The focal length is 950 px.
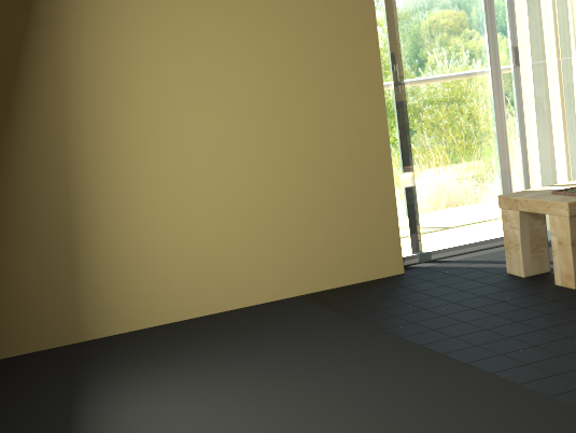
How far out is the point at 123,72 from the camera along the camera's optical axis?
448 cm

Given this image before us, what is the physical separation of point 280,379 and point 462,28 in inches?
104

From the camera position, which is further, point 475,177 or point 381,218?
point 475,177

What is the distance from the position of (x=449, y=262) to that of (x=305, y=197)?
96 cm

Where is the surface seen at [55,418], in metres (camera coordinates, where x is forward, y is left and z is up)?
(3.46, 0.85, -0.74)

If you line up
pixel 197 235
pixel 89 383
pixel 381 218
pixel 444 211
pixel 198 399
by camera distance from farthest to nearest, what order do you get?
1. pixel 444 211
2. pixel 381 218
3. pixel 197 235
4. pixel 89 383
5. pixel 198 399

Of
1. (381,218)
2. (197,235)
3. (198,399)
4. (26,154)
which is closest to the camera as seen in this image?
(198,399)

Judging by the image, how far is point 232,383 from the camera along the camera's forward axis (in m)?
3.64

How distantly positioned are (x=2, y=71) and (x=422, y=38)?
2323 millimetres

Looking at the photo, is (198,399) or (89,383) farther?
(89,383)

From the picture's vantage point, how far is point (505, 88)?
559 centimetres

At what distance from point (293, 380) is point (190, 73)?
5.67ft

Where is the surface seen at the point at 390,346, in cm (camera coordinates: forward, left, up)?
(390, -41, -52)

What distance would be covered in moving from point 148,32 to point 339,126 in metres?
1.12

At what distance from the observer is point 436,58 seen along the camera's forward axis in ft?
17.6

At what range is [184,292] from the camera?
185 inches

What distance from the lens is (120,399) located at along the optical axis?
11.8 ft

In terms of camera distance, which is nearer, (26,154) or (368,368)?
(368,368)

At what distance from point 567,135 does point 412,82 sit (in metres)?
0.95

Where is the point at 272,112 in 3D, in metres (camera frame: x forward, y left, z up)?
(4.80, 0.08, 0.52)

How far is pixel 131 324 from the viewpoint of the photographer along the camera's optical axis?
4.60 m

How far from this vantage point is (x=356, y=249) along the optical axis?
506 centimetres

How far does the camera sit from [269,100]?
4792 millimetres
